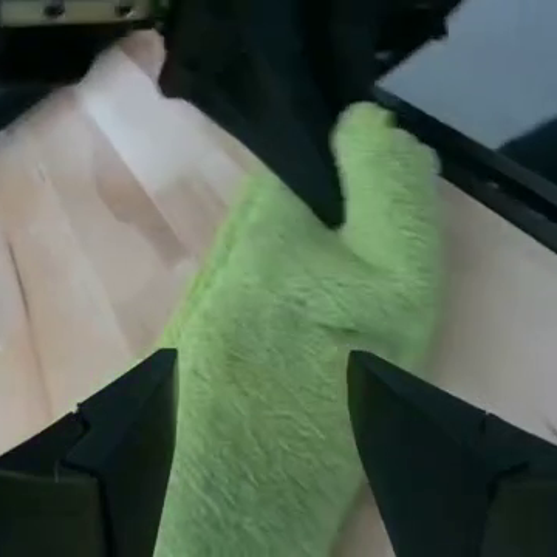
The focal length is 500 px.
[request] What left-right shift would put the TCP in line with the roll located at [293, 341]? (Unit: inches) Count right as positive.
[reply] +0.4
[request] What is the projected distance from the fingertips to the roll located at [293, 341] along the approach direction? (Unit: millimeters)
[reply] 32
